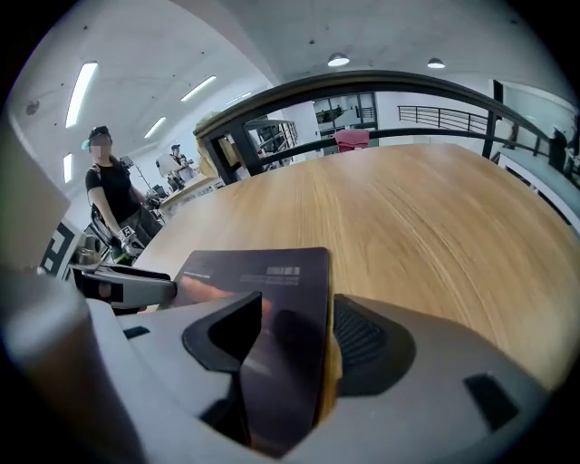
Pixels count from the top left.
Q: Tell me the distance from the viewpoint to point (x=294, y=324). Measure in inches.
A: 3.8 in from the camera.
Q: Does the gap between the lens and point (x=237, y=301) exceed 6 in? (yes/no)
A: no
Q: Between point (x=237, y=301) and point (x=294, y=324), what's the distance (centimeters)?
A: Somewhere around 5.3 cm.
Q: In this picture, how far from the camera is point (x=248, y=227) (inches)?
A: It's 8.6 in away.
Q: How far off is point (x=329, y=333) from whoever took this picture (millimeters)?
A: About 87 mm.
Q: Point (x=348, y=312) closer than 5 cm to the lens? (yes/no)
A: no
